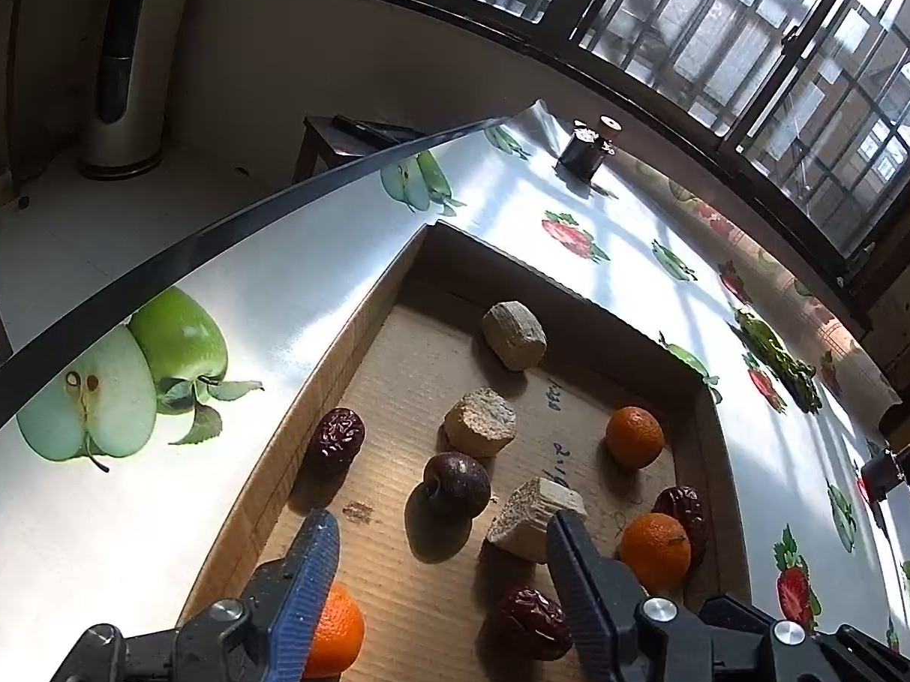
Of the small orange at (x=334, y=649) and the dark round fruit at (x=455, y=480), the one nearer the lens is the small orange.
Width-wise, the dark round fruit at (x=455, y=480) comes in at 2.4 centimetres.
